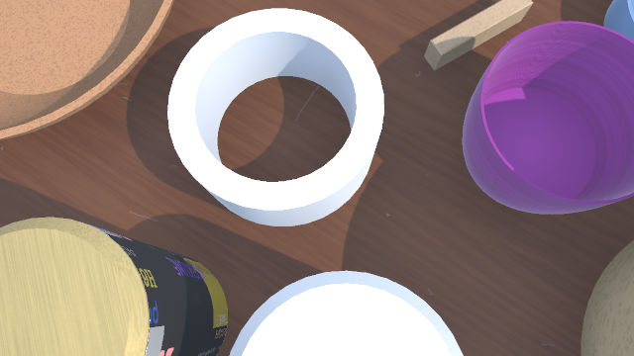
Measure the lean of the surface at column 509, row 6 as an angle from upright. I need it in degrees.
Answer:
90 degrees
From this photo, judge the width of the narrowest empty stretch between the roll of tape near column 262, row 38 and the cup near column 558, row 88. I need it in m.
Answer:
0.04 m
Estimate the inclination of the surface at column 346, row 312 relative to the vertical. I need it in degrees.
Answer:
90 degrees
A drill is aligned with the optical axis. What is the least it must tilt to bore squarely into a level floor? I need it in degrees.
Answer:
14 degrees
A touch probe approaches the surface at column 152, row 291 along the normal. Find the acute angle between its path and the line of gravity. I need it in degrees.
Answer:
90 degrees
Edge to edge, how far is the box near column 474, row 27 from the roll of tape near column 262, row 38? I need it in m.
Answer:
0.04 m
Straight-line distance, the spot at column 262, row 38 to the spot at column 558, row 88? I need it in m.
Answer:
0.16 m
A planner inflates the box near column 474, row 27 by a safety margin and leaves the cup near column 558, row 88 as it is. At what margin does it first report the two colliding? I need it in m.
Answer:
0.03 m
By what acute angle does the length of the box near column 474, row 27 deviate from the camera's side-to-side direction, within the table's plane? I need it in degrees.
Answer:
31 degrees
